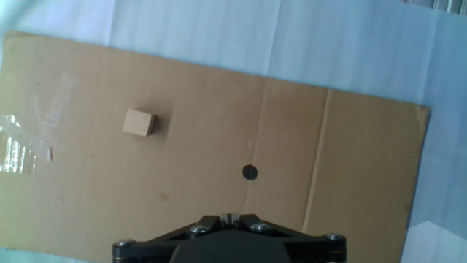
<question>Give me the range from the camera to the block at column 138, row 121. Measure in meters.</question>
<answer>The block at column 138, row 121 sits about 0.427 m away.</answer>
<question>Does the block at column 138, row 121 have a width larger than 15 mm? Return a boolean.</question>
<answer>True</answer>
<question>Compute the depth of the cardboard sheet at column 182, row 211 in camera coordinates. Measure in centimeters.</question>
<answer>45.1 cm.</answer>
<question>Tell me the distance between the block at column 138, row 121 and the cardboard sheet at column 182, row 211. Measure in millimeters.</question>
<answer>Looks like 136 mm.</answer>
